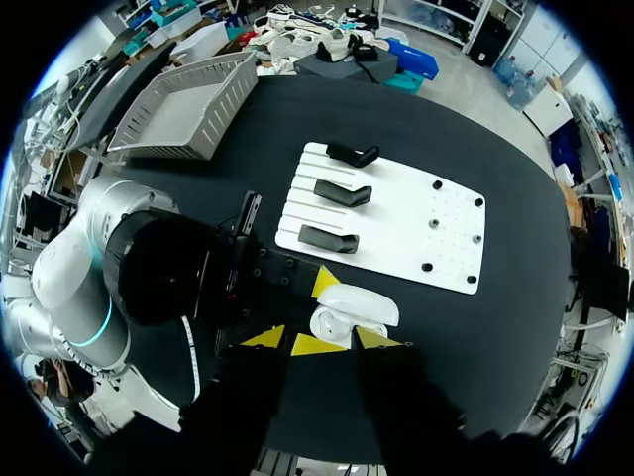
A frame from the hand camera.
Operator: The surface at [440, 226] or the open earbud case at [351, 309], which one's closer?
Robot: The open earbud case at [351, 309]
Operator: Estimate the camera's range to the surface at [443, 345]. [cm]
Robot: 24.4 cm
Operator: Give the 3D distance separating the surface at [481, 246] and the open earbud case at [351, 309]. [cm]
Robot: 27.0 cm
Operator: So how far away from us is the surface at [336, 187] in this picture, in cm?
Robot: 24.6 cm
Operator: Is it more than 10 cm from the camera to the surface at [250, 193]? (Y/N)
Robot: Y
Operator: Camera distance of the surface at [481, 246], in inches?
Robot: 9.8 in
